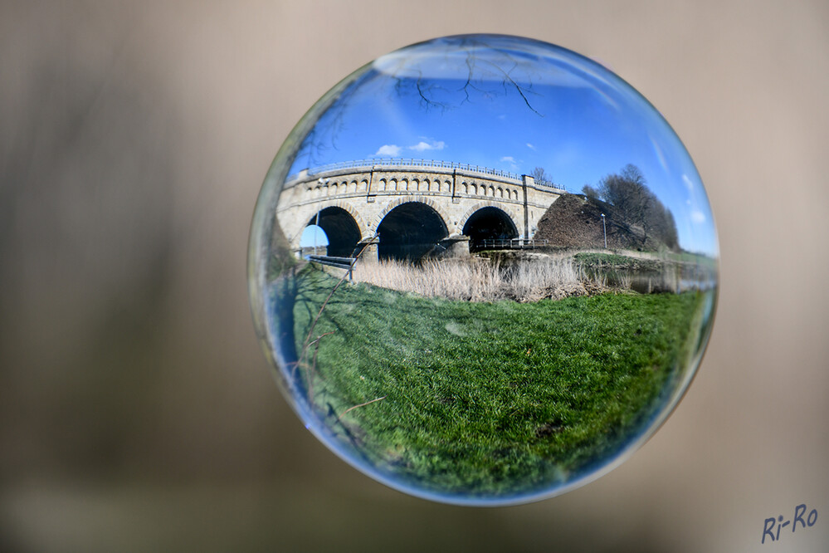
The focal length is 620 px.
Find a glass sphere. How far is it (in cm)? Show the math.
Location: (484, 271)
Edge pixels: (371, 65), (597, 477)
Size in the image = sqrt((597 - 371)^2 + (477 - 65)^2) = 470 px
Actual size: about 8.0 cm
Depth = focal length * actual size / size in the image = 620 * 8.0 / 470 = 10.6 cm
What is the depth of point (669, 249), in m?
0.103
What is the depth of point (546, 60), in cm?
10.5
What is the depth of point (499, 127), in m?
0.101
